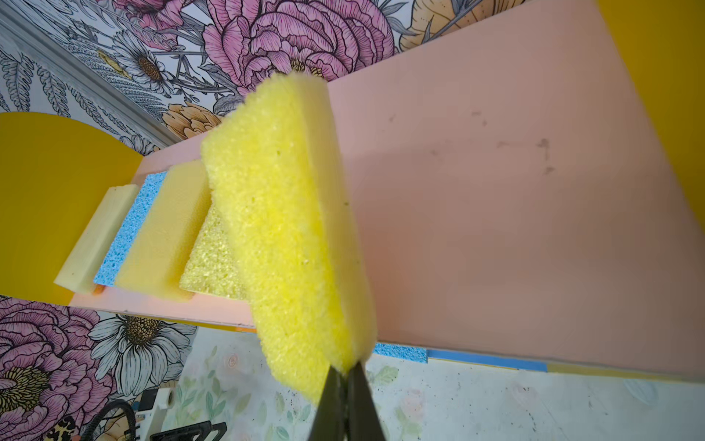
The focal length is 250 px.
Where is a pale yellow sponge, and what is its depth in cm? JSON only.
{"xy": [158, 256], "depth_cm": 18.8}
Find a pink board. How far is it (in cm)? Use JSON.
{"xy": [532, 237], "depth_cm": 10.4}
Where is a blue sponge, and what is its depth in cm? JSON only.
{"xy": [108, 262], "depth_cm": 24.5}
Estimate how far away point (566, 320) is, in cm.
8.9
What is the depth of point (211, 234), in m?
0.19
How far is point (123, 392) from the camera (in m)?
0.64
